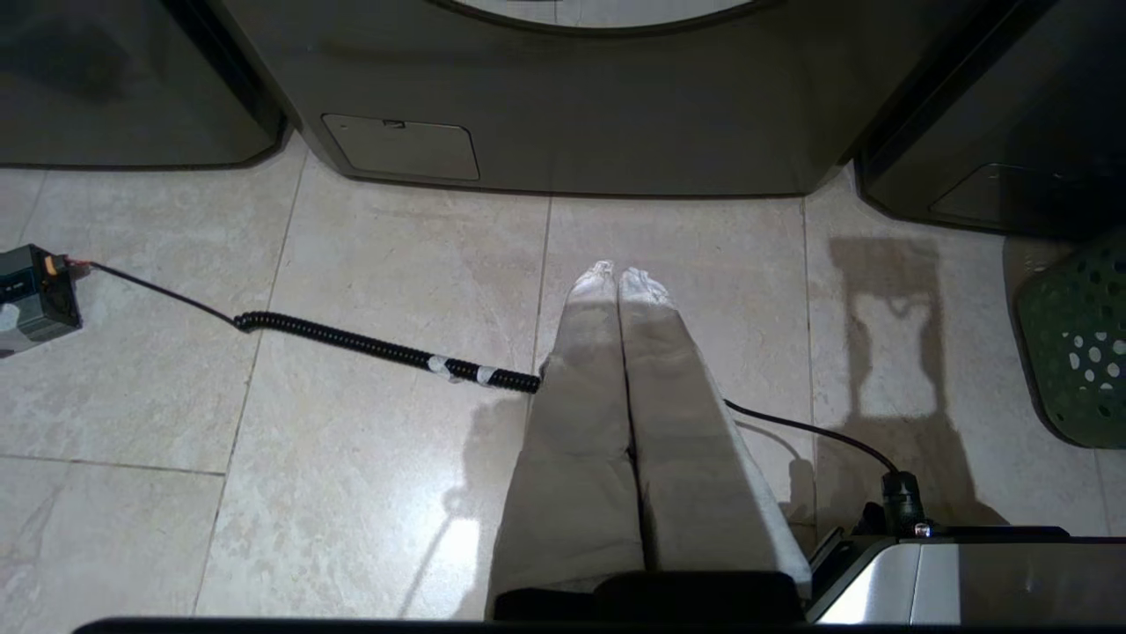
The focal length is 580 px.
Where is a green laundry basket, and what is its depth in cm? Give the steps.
Pixel: (1073, 298)
Endpoints: (1071, 256), (1071, 441)
Apparent size = 441 - 256 = 185 px
Real size ≈ 21.0 cm
Distance = focal length × real size / apparent size = 580 × 21.0 / 185 = 65.8 cm
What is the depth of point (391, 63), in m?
0.536
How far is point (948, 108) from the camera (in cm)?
58.4
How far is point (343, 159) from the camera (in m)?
0.705
